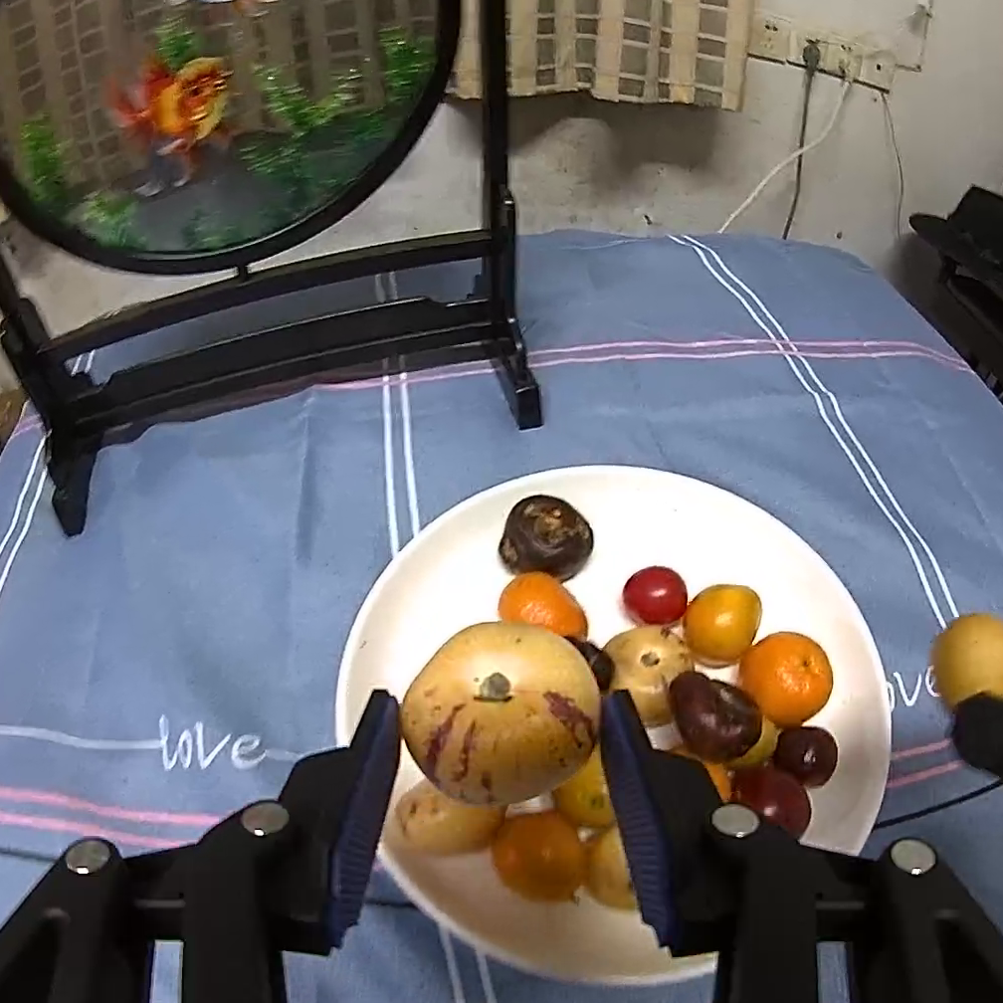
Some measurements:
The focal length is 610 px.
Query: Width across the large yellow fruit at x=500, y=713, please. (Unit: cm) Roughly is fine.
Result: 4cm
Query: How far back from the lens is the small yellow fruit at x=975, y=655, in cm? Roughly is fine.
Result: 10cm
Query: Can you see whether the large yellow fruit at x=500, y=713 or the white plate at x=649, y=515 is farther from the camera?
Result: The white plate
